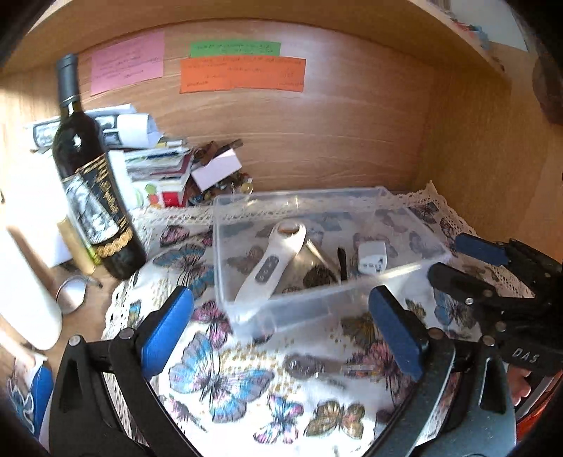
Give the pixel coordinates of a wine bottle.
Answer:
[92, 190]

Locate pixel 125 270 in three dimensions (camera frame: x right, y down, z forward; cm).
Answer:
(-20.5, 5.6, 22.5)

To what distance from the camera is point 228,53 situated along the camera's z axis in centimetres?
25.1

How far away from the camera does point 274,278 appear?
23.1cm

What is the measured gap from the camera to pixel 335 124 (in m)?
0.37

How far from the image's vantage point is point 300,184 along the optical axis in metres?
0.43

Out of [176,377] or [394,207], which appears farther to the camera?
[394,207]

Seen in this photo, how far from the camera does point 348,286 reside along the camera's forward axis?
16.4 cm

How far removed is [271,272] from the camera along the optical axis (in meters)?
0.24

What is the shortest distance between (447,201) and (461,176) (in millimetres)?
69

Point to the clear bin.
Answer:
(327,309)

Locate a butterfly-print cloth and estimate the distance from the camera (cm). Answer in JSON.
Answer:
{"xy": [225, 379], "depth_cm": 15.4}

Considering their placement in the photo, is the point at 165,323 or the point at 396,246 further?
the point at 396,246

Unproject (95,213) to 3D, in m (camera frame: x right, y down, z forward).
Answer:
(-0.201, -0.015, 0.168)

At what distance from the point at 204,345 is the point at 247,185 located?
24.5 cm

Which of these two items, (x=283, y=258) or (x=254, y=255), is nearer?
(x=283, y=258)

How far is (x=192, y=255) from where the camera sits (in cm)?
26.3

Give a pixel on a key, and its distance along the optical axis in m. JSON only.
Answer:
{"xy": [316, 366], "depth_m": 0.171}

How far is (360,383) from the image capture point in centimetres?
15.5

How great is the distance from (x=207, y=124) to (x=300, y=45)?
0.686 feet

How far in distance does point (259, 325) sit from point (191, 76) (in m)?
0.36
